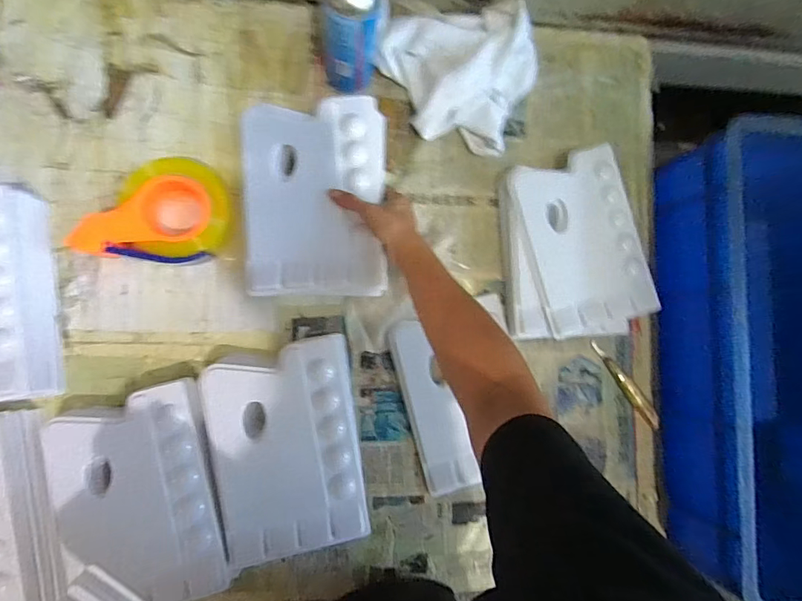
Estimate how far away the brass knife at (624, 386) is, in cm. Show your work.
Edge pixels: (590, 340), (659, 427)
True size across the line of sight ≈ 15.9 cm
Apparent size = √((659 − 590)² + (427 − 340)²) = 111 px
Focal length ≈ 460 px
Distance = focal length × true size ÷ apparent size = 460 × 15.9 ÷ 111 = 65.9 cm
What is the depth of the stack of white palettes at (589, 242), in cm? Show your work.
Edge pixels: (582, 149), (581, 338)
True size across the line of sight ≈ 26.5 cm
Apparent size = √((582 − 581)² + (338 − 149)²) = 189 px
Distance = focal length × true size ÷ apparent size = 460 × 26.5 ÷ 189 = 64.5 cm
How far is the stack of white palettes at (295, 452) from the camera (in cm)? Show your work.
Edge pixels: (286, 345), (322, 548)
True size across the line of sight ≈ 25.6 cm
Apparent size = √((322 − 286)² + (548 − 345)²) = 206 px
Distance = focal length × true size ÷ apparent size = 460 × 25.6 ÷ 206 = 57.2 cm
